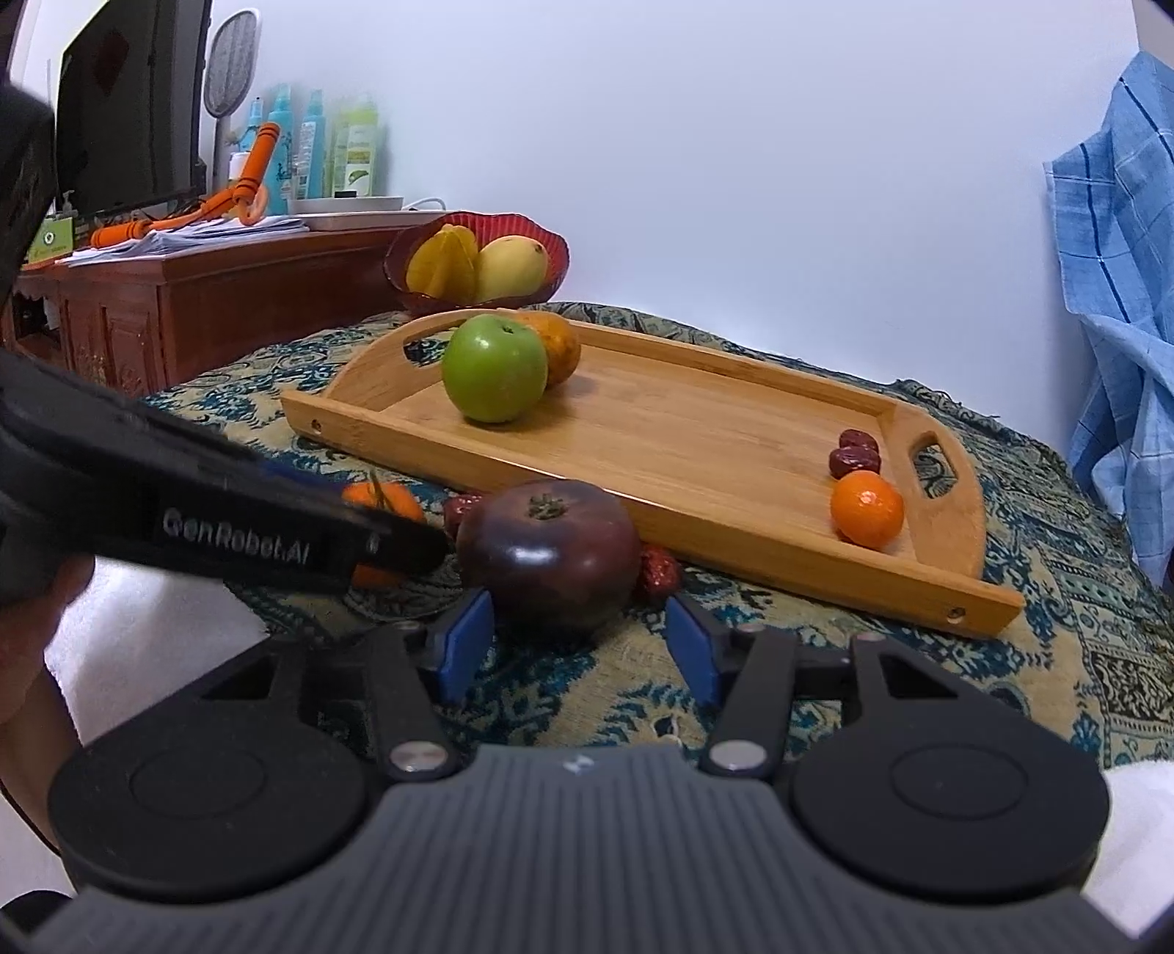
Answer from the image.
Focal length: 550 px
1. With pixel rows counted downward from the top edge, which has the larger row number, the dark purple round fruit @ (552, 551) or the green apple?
the dark purple round fruit
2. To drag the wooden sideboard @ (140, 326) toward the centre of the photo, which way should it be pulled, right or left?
right
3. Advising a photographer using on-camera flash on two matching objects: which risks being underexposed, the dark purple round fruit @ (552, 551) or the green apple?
the green apple
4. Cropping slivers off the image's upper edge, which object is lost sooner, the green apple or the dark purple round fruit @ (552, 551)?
the green apple
